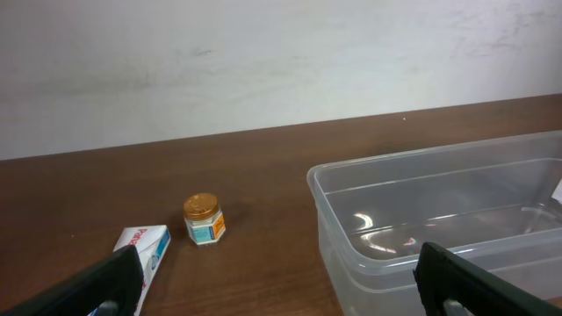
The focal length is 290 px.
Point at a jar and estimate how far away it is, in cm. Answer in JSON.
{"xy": [204, 219], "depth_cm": 31.8}
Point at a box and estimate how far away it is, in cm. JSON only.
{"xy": [465, 196], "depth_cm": 33.6}
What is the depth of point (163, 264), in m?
0.314
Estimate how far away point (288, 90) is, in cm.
60.5
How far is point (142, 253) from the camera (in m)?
0.281
